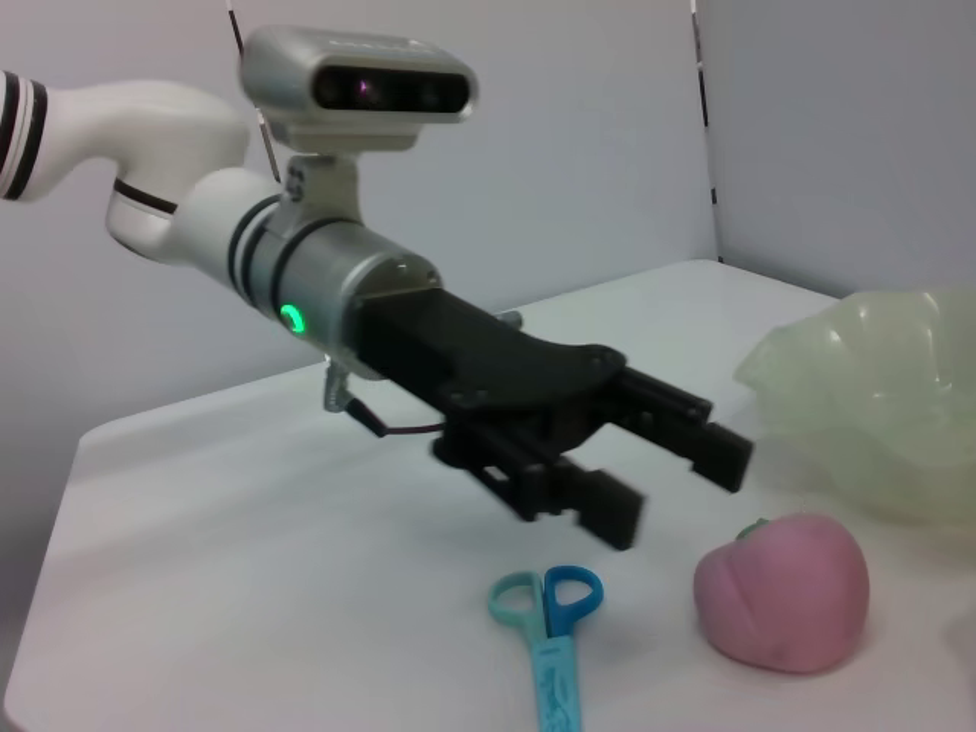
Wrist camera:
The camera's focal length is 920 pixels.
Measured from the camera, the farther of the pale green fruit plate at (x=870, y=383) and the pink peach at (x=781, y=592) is the pale green fruit plate.
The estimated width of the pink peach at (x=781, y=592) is 65 millimeters.
